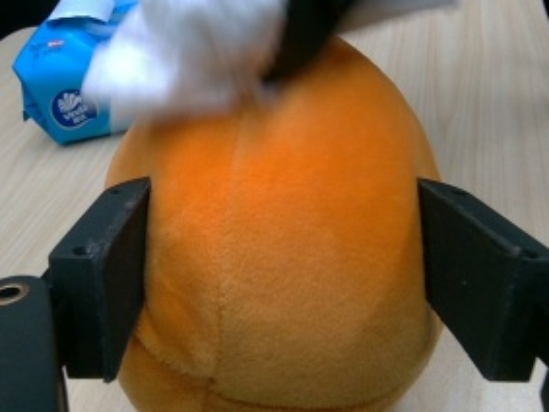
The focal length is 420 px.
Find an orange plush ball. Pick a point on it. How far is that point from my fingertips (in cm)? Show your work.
Where the fingertips would meet: pixel (280, 206), depth ≈ 11.4 cm
Orange plush ball: pixel (280, 257), depth ≈ 7.6 cm
Ahead = object depth − fingertip depth = 7.6 − 11.4 = -3.8 cm
Right of the fingertips ≈ -0.3 cm
Down from the fingertips ≈ 0.7 cm
Distance = √(ahead² + right² + down²) = √((-3.8)² + (-0.3)² + 0.7²) = 3.9 cm
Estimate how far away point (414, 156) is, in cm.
9.5
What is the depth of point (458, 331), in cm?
7.9
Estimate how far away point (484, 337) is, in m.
0.072
